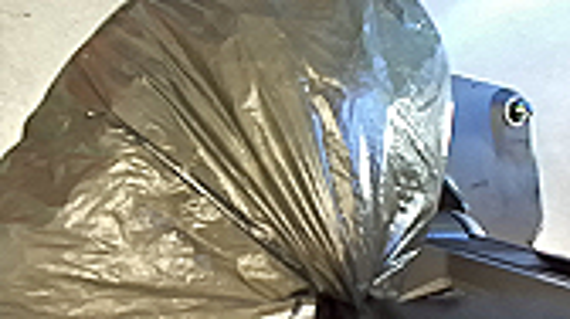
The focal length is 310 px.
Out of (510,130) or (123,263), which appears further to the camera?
(510,130)

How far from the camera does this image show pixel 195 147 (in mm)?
133

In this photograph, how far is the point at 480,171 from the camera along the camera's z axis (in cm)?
52.1

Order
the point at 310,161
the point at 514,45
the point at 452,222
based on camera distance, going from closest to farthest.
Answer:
the point at 310,161
the point at 452,222
the point at 514,45

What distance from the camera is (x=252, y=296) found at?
0.131 meters

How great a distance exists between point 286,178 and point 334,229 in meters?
0.028

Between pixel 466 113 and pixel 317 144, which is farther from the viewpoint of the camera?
pixel 466 113

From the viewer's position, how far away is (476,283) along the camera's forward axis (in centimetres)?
23.9

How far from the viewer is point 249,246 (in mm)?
128

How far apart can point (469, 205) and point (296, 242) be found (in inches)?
18.90

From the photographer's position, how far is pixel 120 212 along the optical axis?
135 millimetres

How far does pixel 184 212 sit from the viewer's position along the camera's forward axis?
0.133 metres

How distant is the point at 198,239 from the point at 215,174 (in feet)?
0.094

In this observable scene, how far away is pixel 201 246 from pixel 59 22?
0.747 meters

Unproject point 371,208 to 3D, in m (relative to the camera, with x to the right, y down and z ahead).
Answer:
(0.037, 0.021, 0.131)

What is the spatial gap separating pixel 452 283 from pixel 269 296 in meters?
0.186

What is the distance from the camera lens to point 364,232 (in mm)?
128

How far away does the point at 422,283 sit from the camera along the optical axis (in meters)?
0.269

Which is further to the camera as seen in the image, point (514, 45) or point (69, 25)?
point (514, 45)

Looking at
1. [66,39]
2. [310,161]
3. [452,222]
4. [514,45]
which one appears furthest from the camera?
[514,45]

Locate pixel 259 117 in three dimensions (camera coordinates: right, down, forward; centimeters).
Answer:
(-1.1, -1.8, 13.1)

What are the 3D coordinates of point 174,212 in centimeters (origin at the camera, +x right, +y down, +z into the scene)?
(-4.8, 2.3, 13.3)

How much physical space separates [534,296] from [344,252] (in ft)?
0.687
